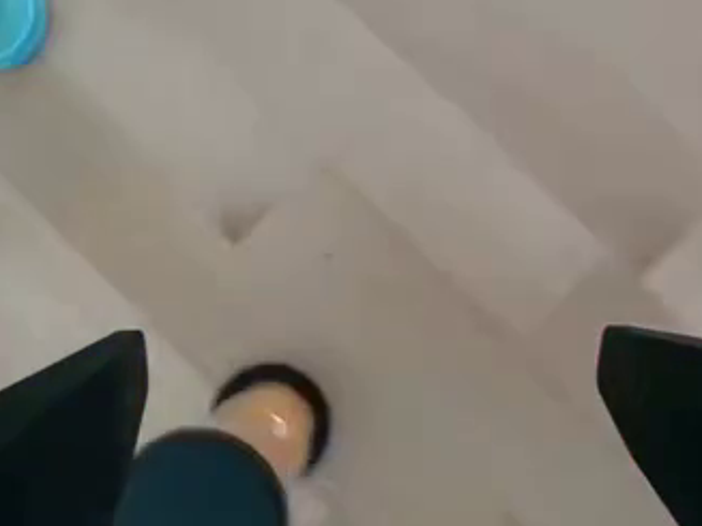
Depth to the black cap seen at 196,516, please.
0.169 meters.

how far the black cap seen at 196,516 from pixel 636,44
0.215 meters.

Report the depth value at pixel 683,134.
0.252 meters.

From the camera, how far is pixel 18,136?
0.274 meters.

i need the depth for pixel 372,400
0.267 meters.

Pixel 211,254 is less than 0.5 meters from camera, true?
Yes.

